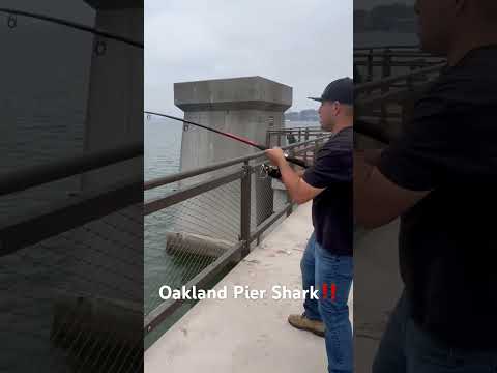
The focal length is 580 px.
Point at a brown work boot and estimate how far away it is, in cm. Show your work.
Position in the image: (307, 324)
Opposite edges: (288, 317), (323, 331)
Span in pixels = sqrt((323 - 288)**2 + (331 - 317)**2) = 38 px
Physical span ~ 24.1 cm
Depth = focal length * physical span / span in pixels = 580 * 24.1 / 38 = 367.8 cm
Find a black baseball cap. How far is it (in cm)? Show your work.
Position in the image: (339, 91)
Opposite edges: (308, 97), (353, 87)
Span in pixels = sqrt((353 - 308)**2 + (97 - 87)**2) = 46 px
Physical span ~ 24.2 cm
Depth = focal length * physical span / span in pixels = 580 * 24.2 / 46 = 305.1 cm
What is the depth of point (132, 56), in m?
2.034
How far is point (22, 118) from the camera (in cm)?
194.2
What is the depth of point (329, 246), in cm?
303.7
